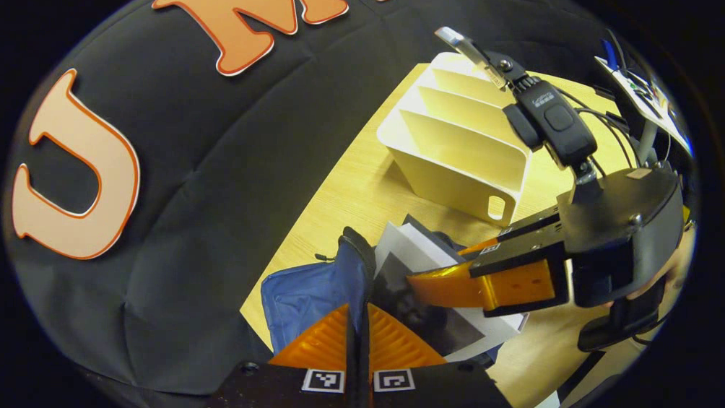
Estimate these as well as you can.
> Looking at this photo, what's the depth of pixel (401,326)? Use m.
Around 0.106 m
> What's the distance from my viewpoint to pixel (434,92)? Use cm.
Around 38.8 cm
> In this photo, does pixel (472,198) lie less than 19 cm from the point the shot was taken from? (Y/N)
N
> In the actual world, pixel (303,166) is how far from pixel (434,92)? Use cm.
Around 35.5 cm
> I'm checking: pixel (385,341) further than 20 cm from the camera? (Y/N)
N
